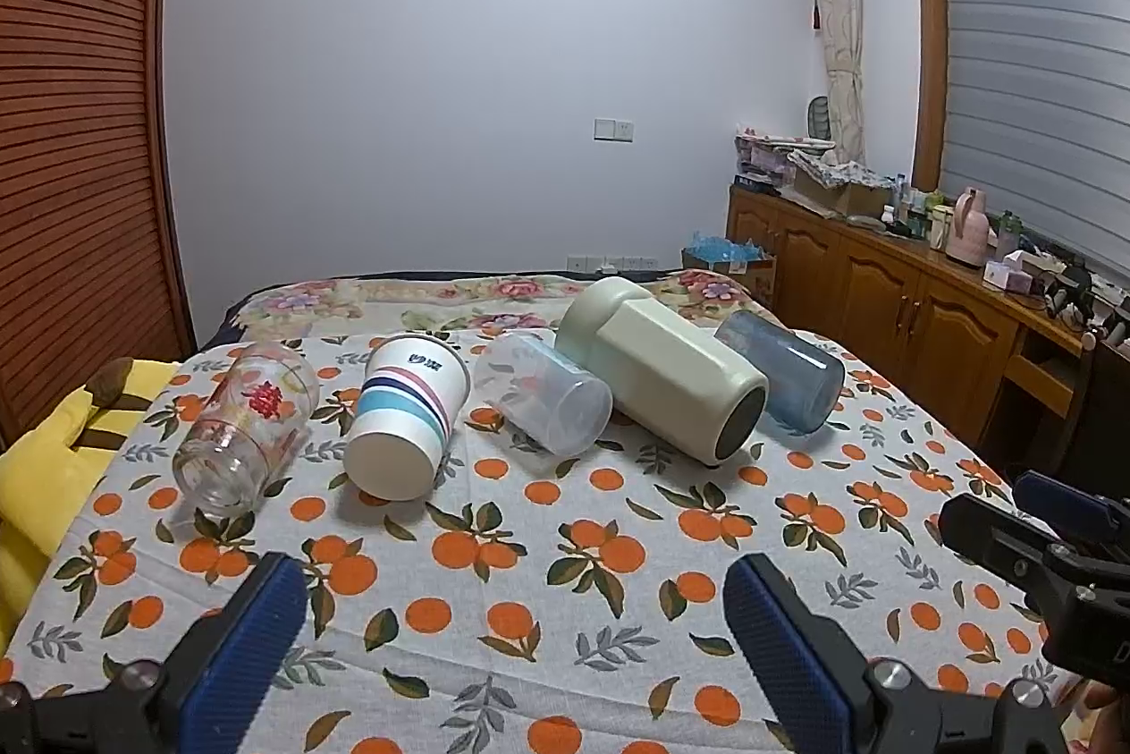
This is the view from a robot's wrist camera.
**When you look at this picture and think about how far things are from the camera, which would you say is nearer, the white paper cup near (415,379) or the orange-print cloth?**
The orange-print cloth.

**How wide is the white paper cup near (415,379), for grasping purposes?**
55 millimeters.

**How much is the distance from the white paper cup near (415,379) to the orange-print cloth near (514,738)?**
196 millimeters.

